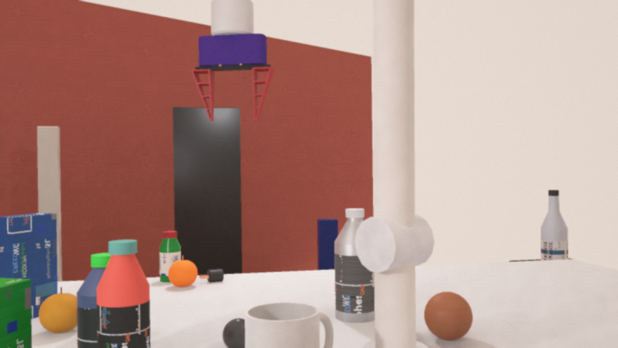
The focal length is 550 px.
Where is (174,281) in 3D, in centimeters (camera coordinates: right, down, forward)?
(-27.8, 22.1, 112.9)

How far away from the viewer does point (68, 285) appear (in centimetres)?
118.2

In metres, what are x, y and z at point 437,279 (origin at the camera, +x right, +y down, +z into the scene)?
(0.280, 0.230, 1.190)

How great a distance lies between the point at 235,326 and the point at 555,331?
0.469 metres

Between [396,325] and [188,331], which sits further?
[188,331]

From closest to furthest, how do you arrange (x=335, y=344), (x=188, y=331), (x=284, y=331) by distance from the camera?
1. (x=284, y=331)
2. (x=335, y=344)
3. (x=188, y=331)

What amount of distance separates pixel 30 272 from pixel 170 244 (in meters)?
0.335

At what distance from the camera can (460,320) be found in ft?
2.434

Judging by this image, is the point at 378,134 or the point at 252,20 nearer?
the point at 378,134

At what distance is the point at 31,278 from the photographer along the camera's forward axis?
2.988 ft

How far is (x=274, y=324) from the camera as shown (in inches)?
21.46

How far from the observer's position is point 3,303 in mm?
582

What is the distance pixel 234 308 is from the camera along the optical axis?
0.967 metres

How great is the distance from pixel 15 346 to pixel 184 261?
0.554 metres

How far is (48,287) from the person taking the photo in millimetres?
944

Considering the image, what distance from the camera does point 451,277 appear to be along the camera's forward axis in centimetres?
121.1

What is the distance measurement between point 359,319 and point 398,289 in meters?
0.273

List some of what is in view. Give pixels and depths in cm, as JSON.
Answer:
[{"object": "bottle", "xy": [168, 254], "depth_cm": 120.0}, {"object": "box", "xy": [30, 253], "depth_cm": 91.0}]
